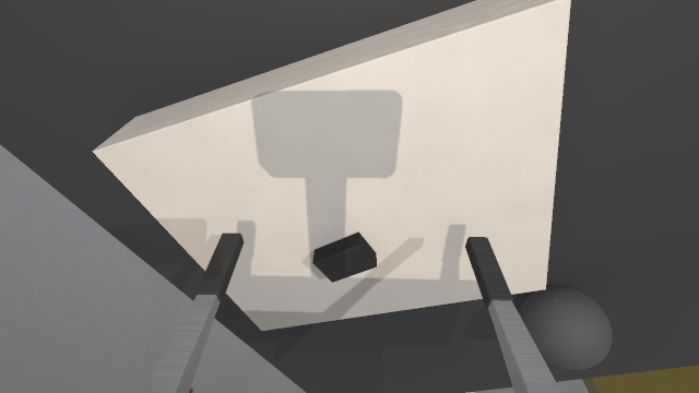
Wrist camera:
The block at 345,258 is at a depth of 17.8 centimetres.
The box at 368,164 is at a depth of 15.3 centimetres.
The ball at 567,328 is at a depth of 22.8 centimetres.
The point at 71,130 is at a depth of 19.2 centimetres.
The point at 466,314 is at a depth of 30.2 centimetres.
The point at 611,366 is at a depth of 35.6 centimetres.
In camera coordinates, the point at 588,331 has a depth of 22.4 centimetres.
